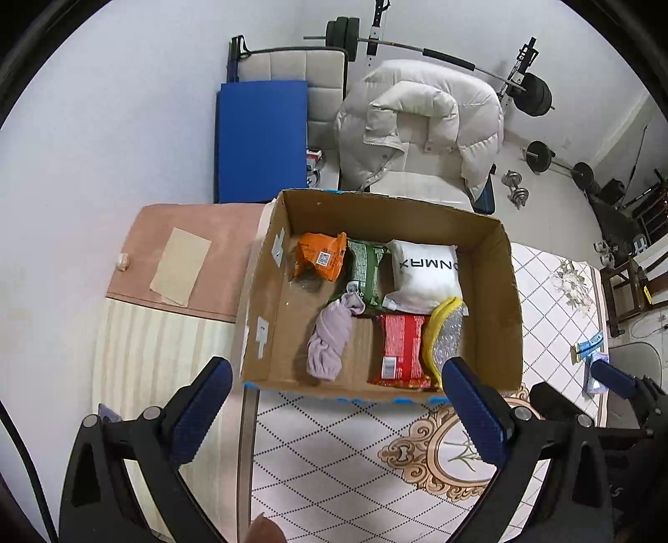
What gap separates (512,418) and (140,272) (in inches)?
21.57

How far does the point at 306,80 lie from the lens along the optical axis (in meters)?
0.655

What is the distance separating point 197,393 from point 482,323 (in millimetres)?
397

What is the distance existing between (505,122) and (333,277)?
2395 millimetres

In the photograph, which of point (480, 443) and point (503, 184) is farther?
point (503, 184)

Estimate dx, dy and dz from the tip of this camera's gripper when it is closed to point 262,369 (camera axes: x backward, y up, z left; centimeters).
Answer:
(-18.3, -7.9, 9.7)

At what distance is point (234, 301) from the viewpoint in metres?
0.383

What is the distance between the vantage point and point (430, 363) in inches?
12.35

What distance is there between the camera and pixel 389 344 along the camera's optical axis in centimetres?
33.3

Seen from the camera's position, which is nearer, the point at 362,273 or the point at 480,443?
the point at 480,443

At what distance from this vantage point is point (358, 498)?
0.929ft

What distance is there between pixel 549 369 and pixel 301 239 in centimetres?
52.7

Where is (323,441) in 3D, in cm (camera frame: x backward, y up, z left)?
(-31.6, -22.7, 1.9)

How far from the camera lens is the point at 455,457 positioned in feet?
1.003

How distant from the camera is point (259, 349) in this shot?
11.80 inches

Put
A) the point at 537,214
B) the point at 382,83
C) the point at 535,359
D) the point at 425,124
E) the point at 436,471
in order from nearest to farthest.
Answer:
the point at 436,471
the point at 535,359
the point at 382,83
the point at 425,124
the point at 537,214

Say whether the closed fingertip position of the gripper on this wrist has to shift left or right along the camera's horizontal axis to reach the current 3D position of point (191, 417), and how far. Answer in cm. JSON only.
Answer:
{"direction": "left", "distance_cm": 5.2}

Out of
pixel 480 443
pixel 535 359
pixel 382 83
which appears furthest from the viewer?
pixel 382 83

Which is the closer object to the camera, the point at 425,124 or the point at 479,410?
the point at 479,410

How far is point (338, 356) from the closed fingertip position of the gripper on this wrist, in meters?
0.200

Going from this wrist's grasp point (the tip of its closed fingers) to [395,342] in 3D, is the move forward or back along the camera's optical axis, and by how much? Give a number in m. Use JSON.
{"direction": "forward", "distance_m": 0.201}

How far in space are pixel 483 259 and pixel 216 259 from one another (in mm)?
451

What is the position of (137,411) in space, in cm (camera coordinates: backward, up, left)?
(-30.3, -22.4, 34.7)

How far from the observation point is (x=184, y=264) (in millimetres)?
394

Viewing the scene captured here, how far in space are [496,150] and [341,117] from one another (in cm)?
55.2

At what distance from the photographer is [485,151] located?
68.7cm

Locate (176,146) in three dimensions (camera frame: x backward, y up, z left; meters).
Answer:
(-0.503, 0.360, 0.420)
